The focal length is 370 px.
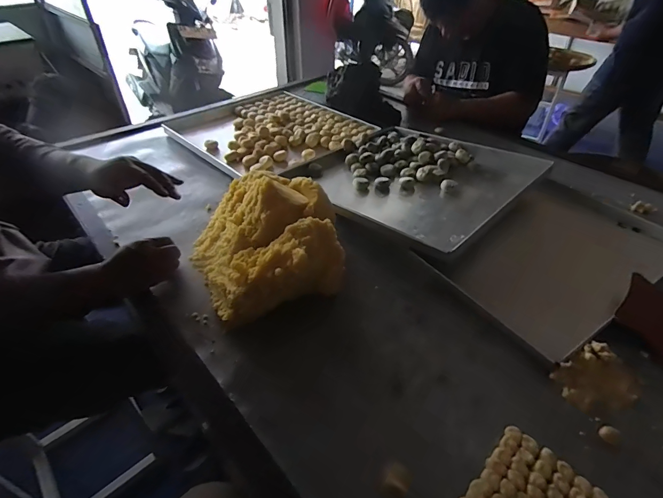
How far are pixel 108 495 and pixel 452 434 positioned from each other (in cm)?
102.0

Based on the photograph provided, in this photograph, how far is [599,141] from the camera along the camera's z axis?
6.236ft

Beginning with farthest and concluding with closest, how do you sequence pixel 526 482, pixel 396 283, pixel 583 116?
pixel 583 116 > pixel 396 283 > pixel 526 482

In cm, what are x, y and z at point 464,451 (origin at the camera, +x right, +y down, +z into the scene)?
(17.1, 25.9, 47.8)

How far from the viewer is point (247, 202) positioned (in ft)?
2.111

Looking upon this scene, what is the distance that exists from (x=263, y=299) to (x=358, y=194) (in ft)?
1.416

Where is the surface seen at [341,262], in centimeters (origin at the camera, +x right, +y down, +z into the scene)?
(1.7, 2.2, 62.4)

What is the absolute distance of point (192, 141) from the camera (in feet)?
3.699

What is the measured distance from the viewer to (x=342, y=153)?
1.024m

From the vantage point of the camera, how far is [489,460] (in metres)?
0.466

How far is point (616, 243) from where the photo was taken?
84.1 centimetres

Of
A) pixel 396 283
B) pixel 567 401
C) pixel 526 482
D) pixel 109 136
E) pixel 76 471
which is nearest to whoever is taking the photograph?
pixel 526 482

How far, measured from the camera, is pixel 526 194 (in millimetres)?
950

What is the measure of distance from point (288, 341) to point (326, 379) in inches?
3.53

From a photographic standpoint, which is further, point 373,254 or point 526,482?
point 373,254

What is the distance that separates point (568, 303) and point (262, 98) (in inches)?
45.00

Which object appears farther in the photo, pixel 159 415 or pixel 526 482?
pixel 159 415

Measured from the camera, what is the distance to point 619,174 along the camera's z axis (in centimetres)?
150.0

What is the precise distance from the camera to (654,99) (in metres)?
1.726

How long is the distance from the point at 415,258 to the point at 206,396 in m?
0.834

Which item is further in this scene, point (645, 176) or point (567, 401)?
point (645, 176)

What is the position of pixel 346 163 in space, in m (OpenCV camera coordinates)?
(0.040, -0.229, 1.005)

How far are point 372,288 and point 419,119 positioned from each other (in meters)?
0.865
